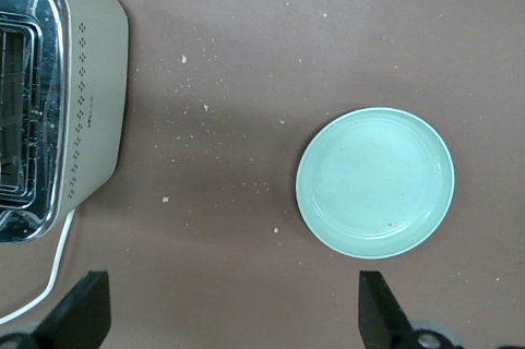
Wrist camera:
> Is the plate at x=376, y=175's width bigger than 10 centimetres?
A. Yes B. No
A
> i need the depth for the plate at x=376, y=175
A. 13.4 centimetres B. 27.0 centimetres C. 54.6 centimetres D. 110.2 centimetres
C
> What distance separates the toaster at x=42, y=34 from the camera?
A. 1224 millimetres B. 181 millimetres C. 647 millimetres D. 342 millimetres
D
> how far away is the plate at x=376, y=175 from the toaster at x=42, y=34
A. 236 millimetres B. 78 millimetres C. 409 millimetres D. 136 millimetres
C
